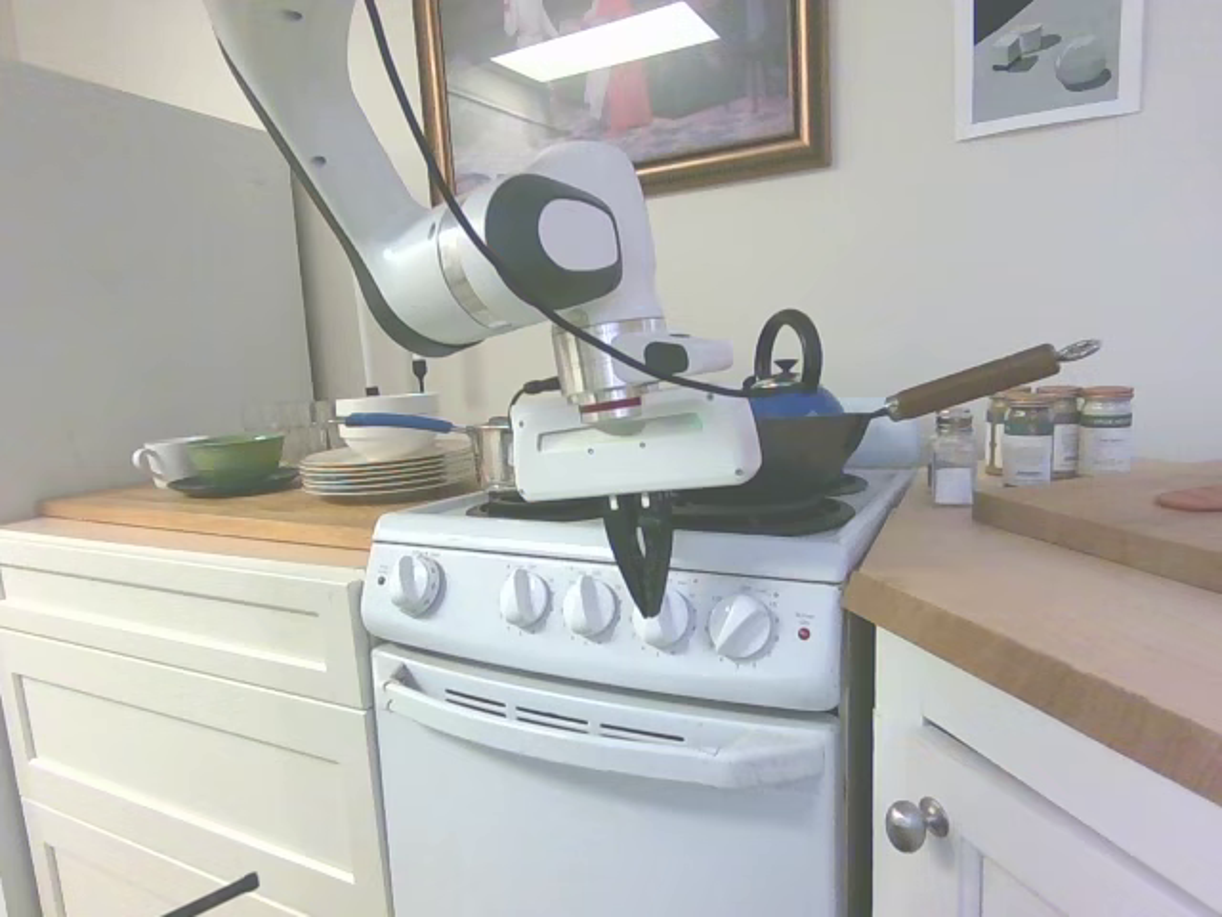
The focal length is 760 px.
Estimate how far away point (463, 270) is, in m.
0.468
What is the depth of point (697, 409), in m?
0.529
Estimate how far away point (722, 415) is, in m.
0.516
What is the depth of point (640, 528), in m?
0.574
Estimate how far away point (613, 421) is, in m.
0.567
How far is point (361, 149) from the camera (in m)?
0.499
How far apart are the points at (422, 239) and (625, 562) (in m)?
0.276
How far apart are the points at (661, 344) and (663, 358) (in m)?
0.010
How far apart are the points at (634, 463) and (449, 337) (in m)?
0.161
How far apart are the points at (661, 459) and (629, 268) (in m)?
0.138
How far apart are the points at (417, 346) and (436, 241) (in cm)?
9.0
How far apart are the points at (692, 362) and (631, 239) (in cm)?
10.1
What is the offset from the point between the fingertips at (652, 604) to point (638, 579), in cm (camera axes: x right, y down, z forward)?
-1.1, -2.1, -0.9
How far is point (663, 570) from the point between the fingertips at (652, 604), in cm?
3.0
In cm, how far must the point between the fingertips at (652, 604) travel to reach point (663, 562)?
3.6
